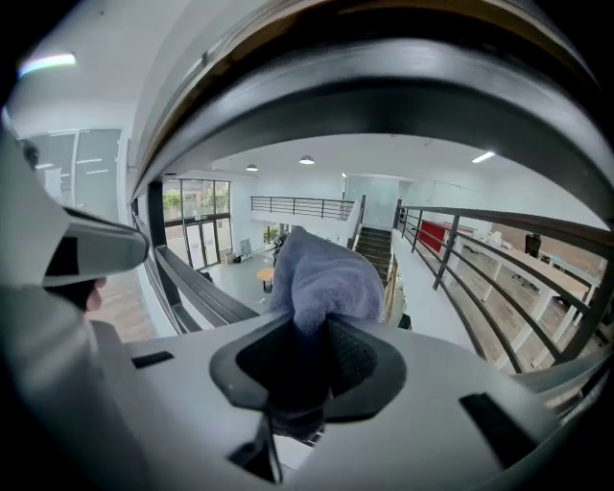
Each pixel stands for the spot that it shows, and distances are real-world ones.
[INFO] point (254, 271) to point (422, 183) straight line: 8.90 meters.
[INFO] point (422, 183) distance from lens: 4.93 meters.
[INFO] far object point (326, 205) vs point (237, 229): Point (237, 229).
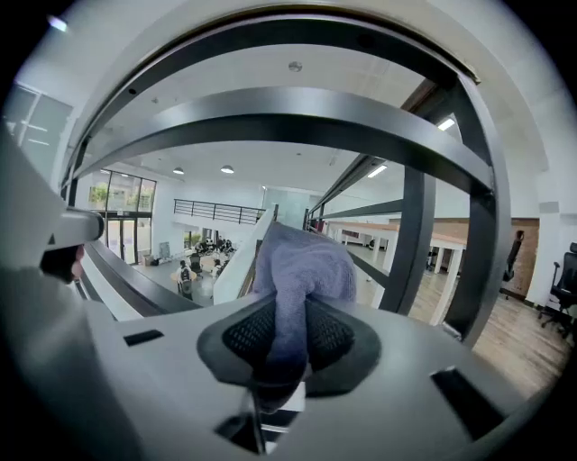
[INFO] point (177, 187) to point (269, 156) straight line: 5.96 meters.
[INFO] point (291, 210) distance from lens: 7.83 meters.
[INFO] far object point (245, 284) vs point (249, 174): Point (249, 174).
